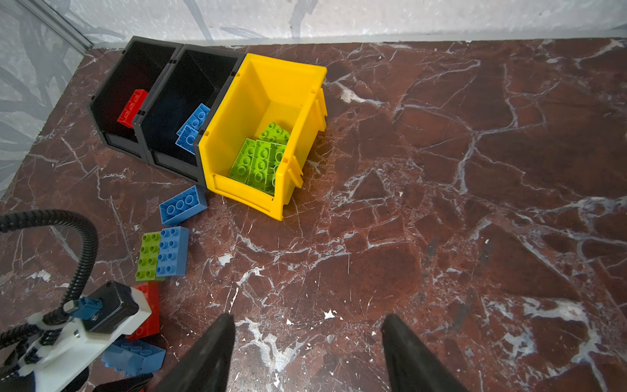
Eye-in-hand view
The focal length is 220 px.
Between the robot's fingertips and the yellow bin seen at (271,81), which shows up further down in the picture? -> the robot's fingertips
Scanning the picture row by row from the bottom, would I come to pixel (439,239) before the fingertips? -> no
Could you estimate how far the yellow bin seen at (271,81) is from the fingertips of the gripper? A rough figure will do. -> 31 cm
